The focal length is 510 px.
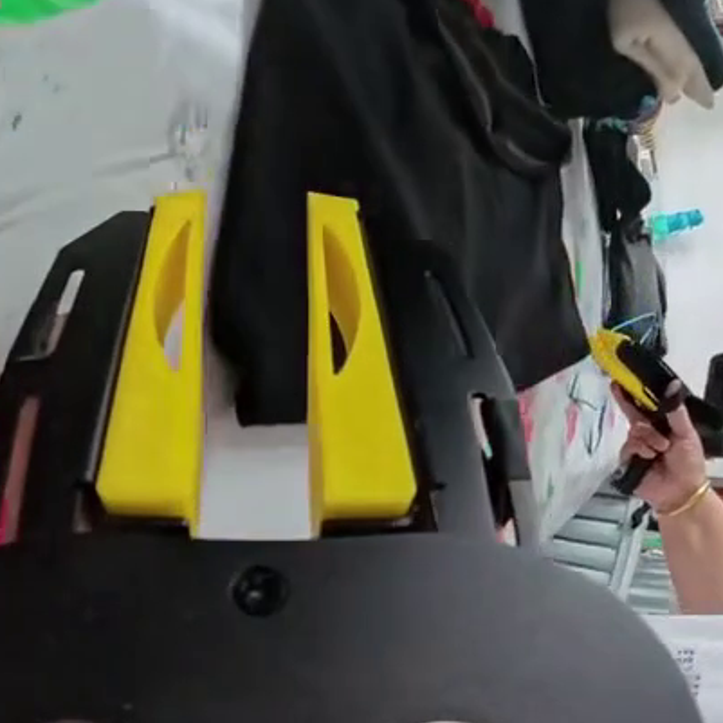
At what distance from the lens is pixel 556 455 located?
73.9cm

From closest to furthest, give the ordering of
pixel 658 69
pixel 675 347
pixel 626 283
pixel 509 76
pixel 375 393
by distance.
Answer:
pixel 375 393
pixel 509 76
pixel 658 69
pixel 626 283
pixel 675 347

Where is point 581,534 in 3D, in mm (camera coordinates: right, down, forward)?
(1027, 853, 2309)

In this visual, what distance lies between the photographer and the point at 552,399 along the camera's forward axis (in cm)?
69.0

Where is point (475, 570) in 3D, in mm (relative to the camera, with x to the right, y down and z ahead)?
(14, 26, 61)

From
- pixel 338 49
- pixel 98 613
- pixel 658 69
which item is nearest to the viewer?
pixel 98 613

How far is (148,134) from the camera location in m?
0.177

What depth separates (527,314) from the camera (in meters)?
0.541

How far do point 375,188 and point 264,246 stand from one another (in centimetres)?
9.3

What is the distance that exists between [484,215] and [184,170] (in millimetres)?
304

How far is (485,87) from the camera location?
42.1cm

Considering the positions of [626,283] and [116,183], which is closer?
[116,183]

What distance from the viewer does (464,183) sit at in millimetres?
384

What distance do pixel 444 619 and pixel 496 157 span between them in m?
0.467

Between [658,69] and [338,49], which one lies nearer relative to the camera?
[338,49]

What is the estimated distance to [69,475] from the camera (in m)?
0.064

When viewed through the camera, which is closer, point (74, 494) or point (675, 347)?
point (74, 494)

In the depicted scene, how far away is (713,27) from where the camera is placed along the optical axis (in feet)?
1.784

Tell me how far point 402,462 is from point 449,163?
0.330 metres

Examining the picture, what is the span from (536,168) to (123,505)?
57.0 centimetres

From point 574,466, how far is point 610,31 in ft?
2.269

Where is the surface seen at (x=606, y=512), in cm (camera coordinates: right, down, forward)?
(111.2, 74.0, 223.3)

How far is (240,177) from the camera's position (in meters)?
0.215
